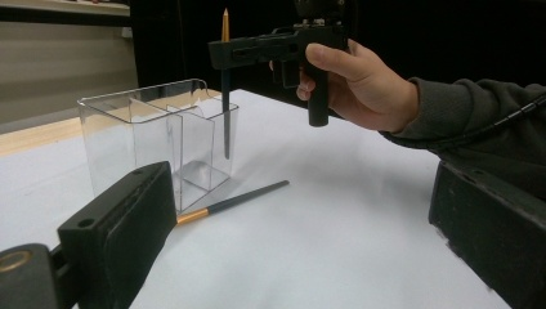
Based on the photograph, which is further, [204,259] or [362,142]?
[362,142]

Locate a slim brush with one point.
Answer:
(227,110)

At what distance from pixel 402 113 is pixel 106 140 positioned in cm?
27.4

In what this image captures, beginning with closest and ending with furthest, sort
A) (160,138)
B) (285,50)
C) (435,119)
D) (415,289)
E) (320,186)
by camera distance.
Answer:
(160,138) → (415,289) → (285,50) → (435,119) → (320,186)

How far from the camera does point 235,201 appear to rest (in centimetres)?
28.1

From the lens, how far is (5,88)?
46.39 inches

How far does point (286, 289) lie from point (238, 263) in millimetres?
42

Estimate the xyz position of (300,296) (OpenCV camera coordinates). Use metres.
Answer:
(0.020, 0.104, 0.203)

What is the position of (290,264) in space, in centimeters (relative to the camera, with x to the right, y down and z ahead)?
(1.4, 9.0, 22.8)

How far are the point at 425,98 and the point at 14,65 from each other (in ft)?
5.155

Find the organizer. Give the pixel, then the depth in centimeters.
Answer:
(129,131), 17.8 centimeters

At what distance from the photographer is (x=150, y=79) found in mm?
1338

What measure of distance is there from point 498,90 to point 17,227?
44.6cm

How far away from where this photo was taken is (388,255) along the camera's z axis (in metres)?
0.254

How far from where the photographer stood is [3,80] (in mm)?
1161

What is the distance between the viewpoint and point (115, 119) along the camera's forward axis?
18.0cm

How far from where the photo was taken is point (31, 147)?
35.1 cm

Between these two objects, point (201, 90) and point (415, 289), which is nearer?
point (415, 289)

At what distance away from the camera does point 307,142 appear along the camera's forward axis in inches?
17.65
